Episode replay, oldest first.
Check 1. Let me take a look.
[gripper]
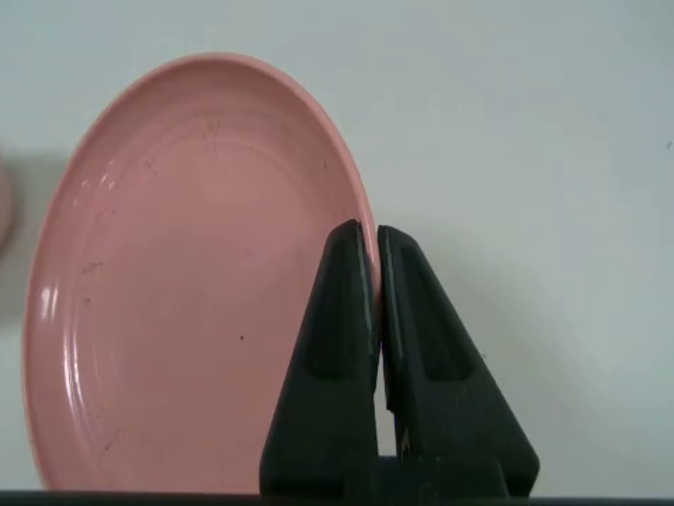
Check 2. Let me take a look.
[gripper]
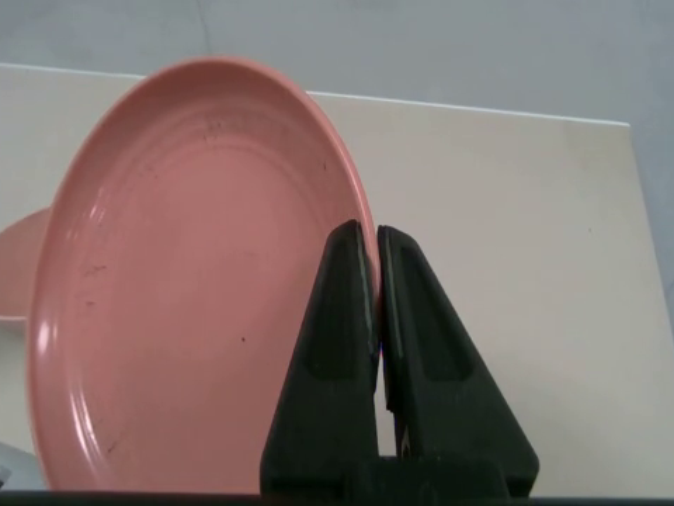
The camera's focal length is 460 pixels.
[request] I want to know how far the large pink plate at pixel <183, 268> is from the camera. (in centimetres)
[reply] 17.6
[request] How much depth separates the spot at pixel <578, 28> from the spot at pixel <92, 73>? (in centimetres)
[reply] 27.5
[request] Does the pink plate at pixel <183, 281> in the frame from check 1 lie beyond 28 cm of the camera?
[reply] No.
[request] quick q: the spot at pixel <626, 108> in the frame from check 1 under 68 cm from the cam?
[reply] Yes.
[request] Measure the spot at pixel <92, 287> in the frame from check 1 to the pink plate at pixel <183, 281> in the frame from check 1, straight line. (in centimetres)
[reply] 5.0
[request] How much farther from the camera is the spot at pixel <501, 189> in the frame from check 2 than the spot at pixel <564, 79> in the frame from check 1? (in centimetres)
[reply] 21.6
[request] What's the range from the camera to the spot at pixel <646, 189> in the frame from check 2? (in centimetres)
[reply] 67.1
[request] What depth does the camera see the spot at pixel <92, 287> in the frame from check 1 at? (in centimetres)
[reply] 19.7
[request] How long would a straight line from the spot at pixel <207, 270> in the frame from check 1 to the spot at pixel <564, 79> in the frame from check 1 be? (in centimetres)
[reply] 29.9
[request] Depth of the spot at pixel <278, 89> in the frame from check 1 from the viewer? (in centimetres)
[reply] 15.1
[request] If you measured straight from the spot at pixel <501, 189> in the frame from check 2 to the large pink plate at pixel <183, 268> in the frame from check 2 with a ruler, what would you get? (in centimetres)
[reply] 46.1
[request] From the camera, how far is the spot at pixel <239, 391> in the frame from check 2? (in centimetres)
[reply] 15.4
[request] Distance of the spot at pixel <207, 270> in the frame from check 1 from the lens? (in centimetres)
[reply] 17.3
